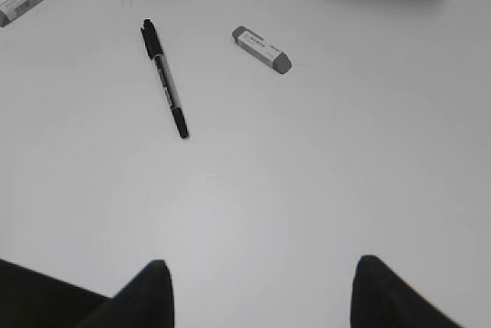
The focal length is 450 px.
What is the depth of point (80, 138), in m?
0.393
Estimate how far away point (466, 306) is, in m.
0.329
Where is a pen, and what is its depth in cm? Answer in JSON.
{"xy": [165, 79], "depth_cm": 41.1}
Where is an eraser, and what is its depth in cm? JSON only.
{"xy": [261, 47], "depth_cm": 42.2}
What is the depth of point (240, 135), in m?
0.392
